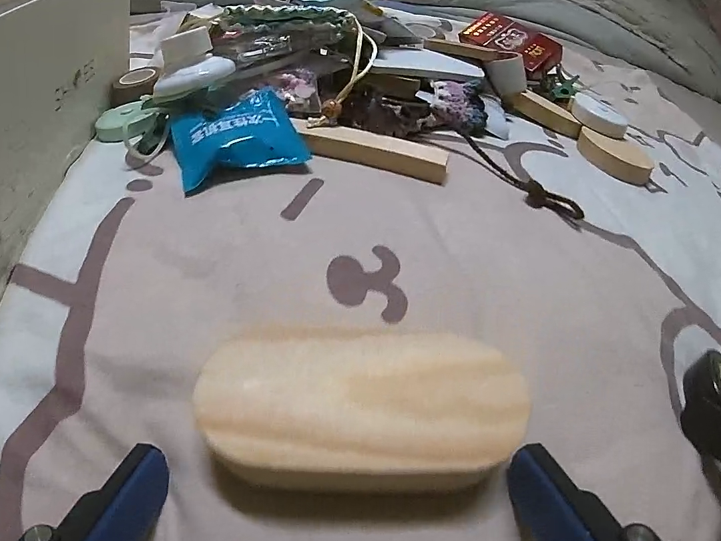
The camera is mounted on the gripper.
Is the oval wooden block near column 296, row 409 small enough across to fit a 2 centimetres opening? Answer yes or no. No
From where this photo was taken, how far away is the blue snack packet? Maybe 18.5 centimetres.
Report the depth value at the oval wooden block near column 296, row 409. I'd say 9.5 centimetres.
